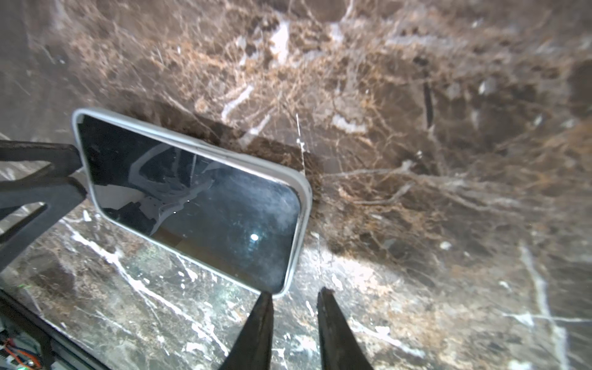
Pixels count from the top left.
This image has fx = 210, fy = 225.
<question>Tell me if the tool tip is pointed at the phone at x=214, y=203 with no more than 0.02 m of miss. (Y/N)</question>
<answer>N</answer>
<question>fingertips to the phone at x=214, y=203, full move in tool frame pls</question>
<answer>0.042 m to the left, 0.029 m up, 0.033 m forward</answer>
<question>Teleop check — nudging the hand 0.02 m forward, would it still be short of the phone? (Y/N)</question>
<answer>Y</answer>
